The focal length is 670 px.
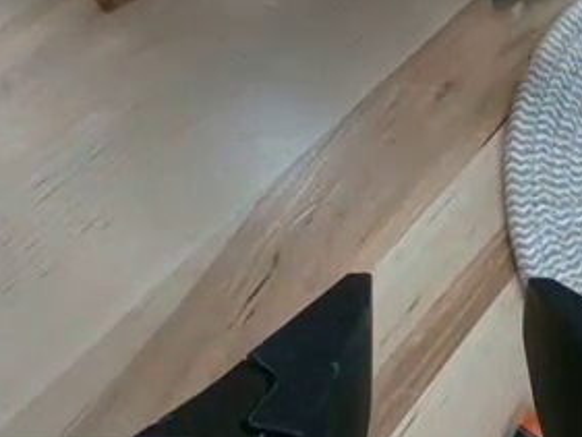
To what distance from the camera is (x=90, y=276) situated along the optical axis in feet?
0.629

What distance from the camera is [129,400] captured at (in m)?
0.193

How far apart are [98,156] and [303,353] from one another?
133 millimetres

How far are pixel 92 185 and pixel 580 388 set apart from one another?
0.149 meters

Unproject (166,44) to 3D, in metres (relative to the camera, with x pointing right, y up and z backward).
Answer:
(-0.036, 0.051, -0.203)

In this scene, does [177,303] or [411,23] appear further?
[411,23]

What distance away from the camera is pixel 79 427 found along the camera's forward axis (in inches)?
7.41

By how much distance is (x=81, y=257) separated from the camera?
0.191 meters

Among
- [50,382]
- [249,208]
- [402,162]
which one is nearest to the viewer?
[50,382]

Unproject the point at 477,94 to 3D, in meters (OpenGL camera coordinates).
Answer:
(0.070, 0.047, -0.244)

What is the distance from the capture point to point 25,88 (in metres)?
0.189

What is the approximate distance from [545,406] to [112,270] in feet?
0.438

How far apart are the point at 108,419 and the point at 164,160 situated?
0.237 ft

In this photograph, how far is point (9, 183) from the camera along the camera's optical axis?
18.6 cm

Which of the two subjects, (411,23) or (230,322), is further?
(411,23)

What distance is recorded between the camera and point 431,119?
0.774ft

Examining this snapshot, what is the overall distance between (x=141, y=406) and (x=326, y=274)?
0.066 meters

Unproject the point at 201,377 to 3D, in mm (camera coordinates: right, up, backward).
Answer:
(-25, -46, -201)

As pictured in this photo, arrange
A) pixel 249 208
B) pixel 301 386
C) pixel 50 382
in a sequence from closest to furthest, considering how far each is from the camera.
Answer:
pixel 301 386, pixel 50 382, pixel 249 208

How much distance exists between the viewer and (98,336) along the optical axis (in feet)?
0.629

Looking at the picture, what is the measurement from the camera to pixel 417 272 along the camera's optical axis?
22.9 cm

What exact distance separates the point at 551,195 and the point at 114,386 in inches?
6.53
